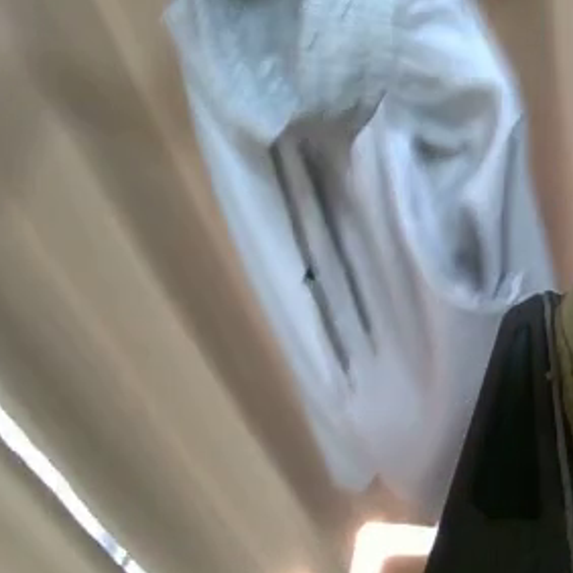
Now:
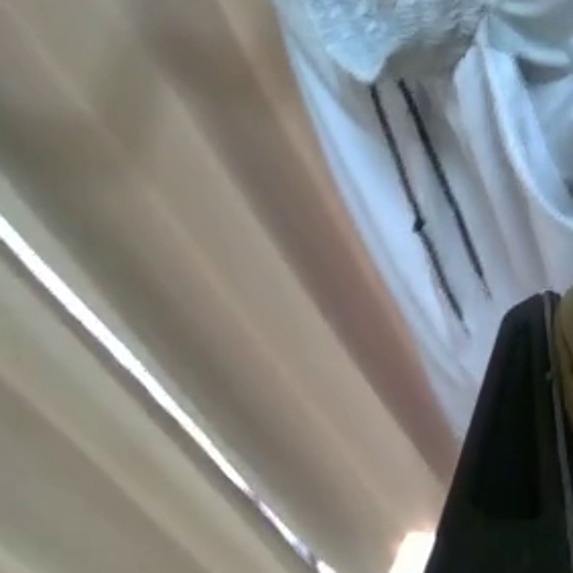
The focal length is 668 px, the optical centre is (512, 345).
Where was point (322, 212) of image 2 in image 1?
[209, 252]
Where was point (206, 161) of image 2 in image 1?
[87, 193]
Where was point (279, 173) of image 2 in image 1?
[166, 211]
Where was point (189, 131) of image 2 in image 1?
[72, 161]
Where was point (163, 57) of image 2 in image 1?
[49, 86]
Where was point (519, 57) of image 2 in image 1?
[414, 139]
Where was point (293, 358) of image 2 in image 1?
[167, 399]
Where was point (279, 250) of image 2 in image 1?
[160, 288]
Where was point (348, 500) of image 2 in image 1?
[216, 549]
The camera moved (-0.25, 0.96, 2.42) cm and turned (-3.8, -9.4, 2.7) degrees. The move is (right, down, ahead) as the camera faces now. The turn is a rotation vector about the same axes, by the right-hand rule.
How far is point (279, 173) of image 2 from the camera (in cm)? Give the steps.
Match in image 1: (166, 211)
Lens distortion: small
Without the rotation = (166, 211) rotated by (3.8, 9.4, -2.7) degrees = (285, 188)
Disparity in y = 188 − 173 = 15 px
Pixels from centre = 188 − 345 = -157 px
Depth = (focal length × move down − pixels from centre × move ahead) / disparity = (668 × 0.96 − (-157) × 2.42) / 15 = (641.28 − (-379.94)) / 15 = 1021.22 / 15 = 68.1 cm
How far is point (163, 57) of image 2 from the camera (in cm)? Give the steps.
Match in image 1: (49, 86)
Lens distortion: small
Without the rotation = (49, 86) rotated by (3.8, 9.4, -2.7) degrees = (175, 79)
Disparity in y = 79 − 57 = 22 px
Pixels from centre = 79 − 345 = -266 px
Depth = (focal length × move down − pixels from centre × move ahead) / disparity = (668 × 0.96 − (-266) × 2.42) / 22 = (641.28 − (-643.72)) / 22 = 1285 / 22 = 58.4 cm
